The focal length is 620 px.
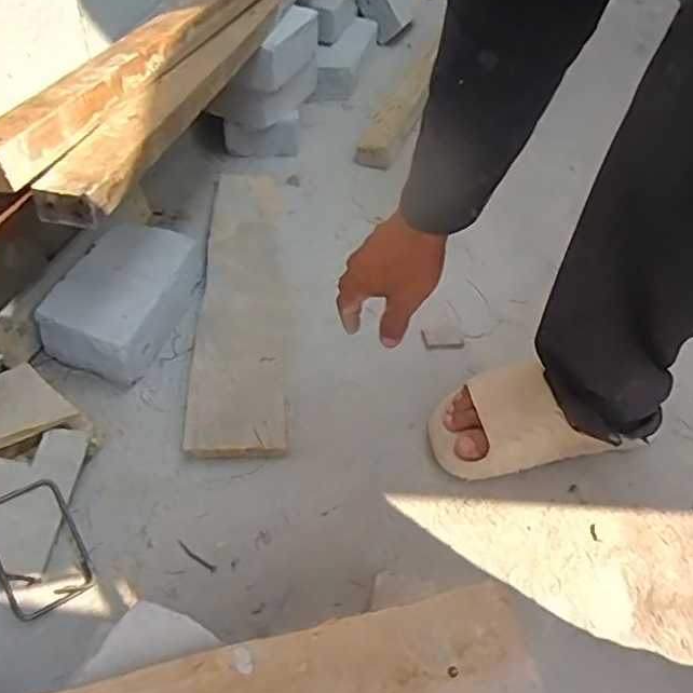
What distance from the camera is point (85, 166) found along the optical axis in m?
0.596

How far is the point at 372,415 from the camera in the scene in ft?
2.466

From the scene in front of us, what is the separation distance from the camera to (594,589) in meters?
0.622

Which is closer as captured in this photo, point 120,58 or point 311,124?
point 120,58

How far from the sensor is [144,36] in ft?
2.513

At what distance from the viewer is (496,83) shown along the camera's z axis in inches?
15.24

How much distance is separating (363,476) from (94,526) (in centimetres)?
28.4

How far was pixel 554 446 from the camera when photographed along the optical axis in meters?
0.707

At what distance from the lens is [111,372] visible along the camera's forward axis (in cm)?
73.4

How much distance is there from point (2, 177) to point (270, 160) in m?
0.650

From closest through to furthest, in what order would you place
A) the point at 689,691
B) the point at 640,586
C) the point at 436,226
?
the point at 436,226
the point at 689,691
the point at 640,586

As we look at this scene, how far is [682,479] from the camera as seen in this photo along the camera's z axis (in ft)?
2.371

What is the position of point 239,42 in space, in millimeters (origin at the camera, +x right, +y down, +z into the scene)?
(-159, -450, 915)

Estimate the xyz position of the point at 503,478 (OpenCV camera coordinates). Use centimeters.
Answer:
(17.6, 14.8, 69.2)

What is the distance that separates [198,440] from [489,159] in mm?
427

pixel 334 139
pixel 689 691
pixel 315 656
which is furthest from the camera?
pixel 334 139

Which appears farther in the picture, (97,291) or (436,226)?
(97,291)

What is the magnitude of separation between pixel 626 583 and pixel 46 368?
2.318 feet

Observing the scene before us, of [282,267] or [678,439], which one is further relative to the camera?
[282,267]

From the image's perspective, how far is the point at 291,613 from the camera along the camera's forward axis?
57.7 cm

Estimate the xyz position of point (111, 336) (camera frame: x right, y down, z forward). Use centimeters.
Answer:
(-26.4, -1.1, 69.5)

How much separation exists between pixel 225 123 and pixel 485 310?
0.579m

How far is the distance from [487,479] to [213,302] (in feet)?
1.380
